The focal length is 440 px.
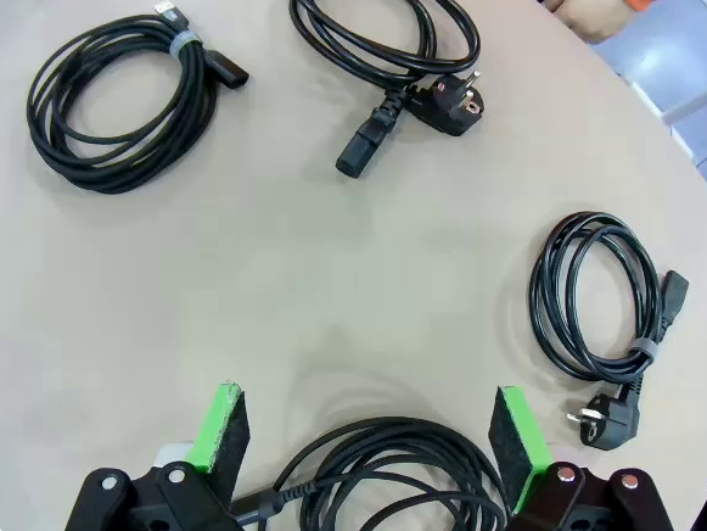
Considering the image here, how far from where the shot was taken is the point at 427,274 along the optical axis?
268 millimetres

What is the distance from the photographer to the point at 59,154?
0.221 m

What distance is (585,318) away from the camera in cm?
28.3

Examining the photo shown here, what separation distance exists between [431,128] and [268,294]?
151mm

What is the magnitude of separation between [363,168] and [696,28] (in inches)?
105.88

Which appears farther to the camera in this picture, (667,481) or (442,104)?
(667,481)

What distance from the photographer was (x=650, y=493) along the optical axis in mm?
75

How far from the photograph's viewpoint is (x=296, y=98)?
271 millimetres

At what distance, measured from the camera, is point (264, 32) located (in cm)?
27.5

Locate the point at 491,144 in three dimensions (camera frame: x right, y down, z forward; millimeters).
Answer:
(95, -84, 289)

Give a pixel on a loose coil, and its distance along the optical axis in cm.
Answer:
[391,468], 24.7 cm

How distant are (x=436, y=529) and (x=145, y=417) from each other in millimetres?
192

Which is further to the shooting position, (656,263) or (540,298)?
(656,263)

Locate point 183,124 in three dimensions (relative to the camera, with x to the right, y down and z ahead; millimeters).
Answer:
(-101, -84, 242)

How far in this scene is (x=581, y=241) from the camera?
29.0cm

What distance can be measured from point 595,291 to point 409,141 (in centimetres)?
17.0

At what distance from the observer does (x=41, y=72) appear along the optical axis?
22.2 cm

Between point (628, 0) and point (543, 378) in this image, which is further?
point (628, 0)
